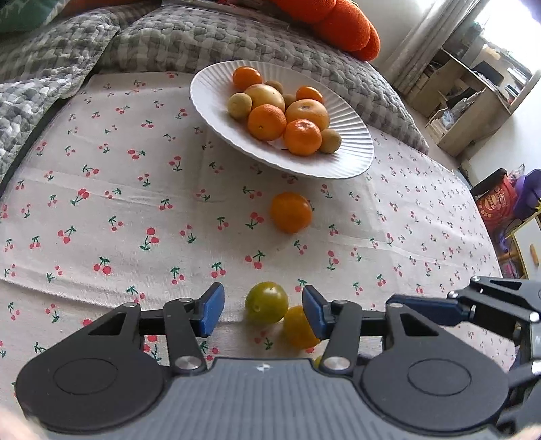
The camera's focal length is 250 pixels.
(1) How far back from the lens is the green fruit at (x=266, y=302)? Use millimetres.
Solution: roughly 156 millimetres
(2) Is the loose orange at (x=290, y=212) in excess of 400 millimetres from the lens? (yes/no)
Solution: no
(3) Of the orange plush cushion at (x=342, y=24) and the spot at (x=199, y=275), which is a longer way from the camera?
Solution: the orange plush cushion at (x=342, y=24)
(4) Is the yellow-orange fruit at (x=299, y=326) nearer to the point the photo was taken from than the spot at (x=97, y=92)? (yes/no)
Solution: yes
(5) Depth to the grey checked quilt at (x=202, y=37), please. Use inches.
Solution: roughly 10.3 inches
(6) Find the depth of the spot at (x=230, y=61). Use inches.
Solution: roughly 10.4 inches
